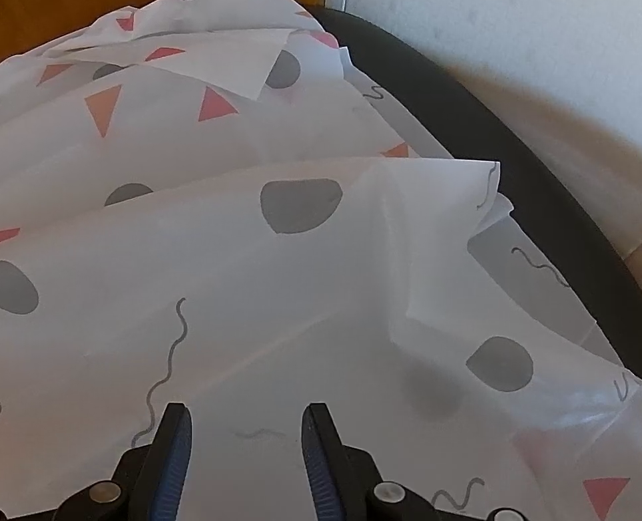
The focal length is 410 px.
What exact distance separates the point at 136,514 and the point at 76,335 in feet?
0.405

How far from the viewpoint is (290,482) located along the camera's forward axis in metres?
0.146

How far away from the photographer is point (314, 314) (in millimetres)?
179

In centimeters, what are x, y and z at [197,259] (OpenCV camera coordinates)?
(-4.8, -0.1, 15.6)

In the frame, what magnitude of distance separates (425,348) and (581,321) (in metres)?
0.119

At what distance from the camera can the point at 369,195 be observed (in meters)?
0.152

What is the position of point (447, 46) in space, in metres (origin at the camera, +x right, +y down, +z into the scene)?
(0.123, -0.197, 0.330)

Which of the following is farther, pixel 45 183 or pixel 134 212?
pixel 45 183

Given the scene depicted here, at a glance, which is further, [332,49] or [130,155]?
[332,49]

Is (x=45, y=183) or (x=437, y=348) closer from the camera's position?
(x=437, y=348)

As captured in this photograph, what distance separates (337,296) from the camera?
175mm

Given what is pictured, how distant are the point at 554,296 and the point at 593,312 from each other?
1.28 inches

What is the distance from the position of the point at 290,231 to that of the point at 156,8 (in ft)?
0.712

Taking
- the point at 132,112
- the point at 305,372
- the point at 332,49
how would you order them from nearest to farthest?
the point at 305,372 → the point at 132,112 → the point at 332,49

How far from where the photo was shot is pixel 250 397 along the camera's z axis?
161 millimetres

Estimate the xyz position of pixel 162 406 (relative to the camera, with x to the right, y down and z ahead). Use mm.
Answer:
(-65, 60, 153)

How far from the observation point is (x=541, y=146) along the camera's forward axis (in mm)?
298

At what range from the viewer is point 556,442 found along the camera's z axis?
0.164 metres

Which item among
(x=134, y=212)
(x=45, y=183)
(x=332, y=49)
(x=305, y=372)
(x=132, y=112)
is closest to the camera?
(x=134, y=212)

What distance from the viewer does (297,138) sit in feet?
0.797

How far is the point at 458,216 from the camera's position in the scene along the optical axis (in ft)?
0.576

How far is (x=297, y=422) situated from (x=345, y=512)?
0.302ft

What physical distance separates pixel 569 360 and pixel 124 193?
241 mm
